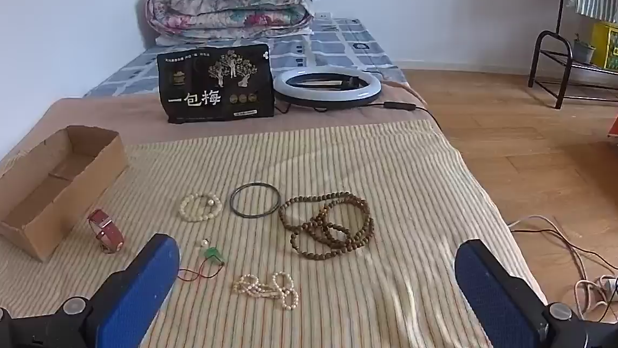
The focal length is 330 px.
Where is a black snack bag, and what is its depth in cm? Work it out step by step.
Position in the image: (207, 82)
Endpoints: (213, 47), (218, 120)
Apparent size = sqrt((218 - 213)^2 + (120 - 47)^2) = 73 px
Real size: about 14.8 cm
Depth = focal length * real size / apparent size = 330 * 14.8 / 73 = 66.9 cm
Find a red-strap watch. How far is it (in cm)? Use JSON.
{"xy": [111, 238], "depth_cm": 33.6}
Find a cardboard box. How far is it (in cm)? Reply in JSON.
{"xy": [47, 189], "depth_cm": 44.5}
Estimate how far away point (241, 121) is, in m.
0.665
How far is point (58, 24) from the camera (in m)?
0.739
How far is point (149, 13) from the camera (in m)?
1.228
